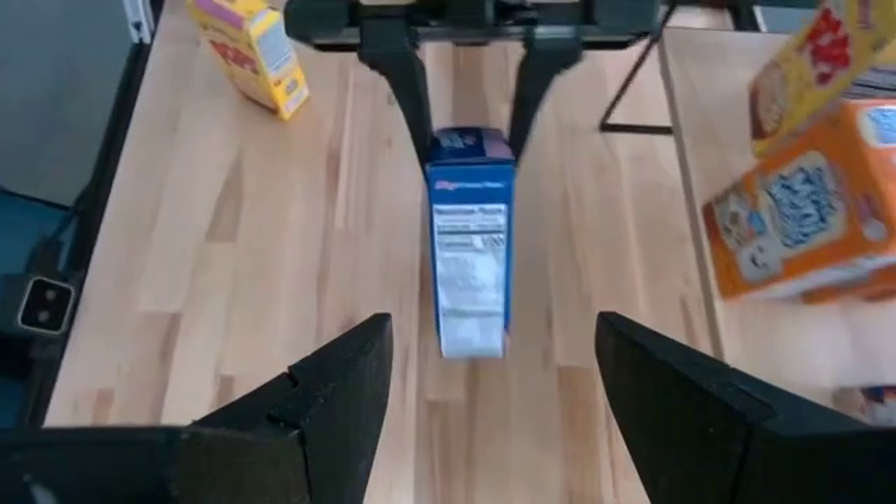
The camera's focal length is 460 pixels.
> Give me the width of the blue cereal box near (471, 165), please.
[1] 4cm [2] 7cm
1
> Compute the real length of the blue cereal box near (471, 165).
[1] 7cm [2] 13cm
2
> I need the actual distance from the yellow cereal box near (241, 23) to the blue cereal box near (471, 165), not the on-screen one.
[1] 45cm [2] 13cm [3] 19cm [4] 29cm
4
